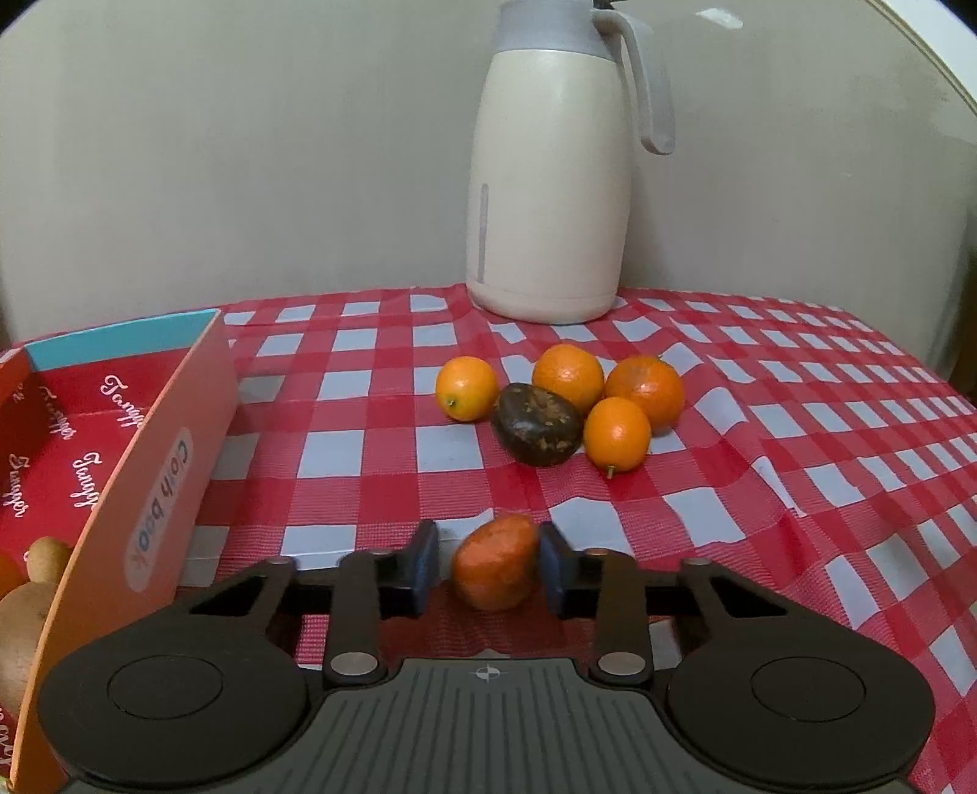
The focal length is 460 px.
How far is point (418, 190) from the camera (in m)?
0.392
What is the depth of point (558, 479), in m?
0.199
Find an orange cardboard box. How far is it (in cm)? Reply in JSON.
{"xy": [132, 489], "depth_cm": 11.2}
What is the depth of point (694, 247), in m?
0.456
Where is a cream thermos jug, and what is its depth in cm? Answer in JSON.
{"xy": [550, 184], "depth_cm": 27.8}
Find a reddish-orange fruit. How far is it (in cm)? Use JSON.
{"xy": [496, 562], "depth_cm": 13.4}
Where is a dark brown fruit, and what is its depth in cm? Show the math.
Position in the image: (536, 423)
Edges: (493, 408), (579, 446)
Size in the image = √((579 − 493)² + (446 − 408)²) = 94 px
True size ≈ 4.3 cm
Depth = focal length × true size / size in the image = 460 × 4.3 / 94 = 21.0 cm
